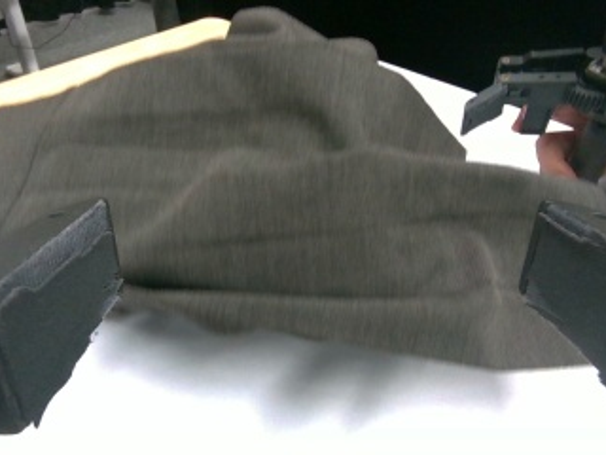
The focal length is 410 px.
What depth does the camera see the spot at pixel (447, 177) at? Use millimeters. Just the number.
172
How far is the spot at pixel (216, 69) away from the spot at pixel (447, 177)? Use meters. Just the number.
0.117
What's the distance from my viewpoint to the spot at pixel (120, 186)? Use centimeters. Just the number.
19.7
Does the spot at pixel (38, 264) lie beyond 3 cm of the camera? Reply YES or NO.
YES.
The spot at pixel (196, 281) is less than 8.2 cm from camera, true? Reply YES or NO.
NO.
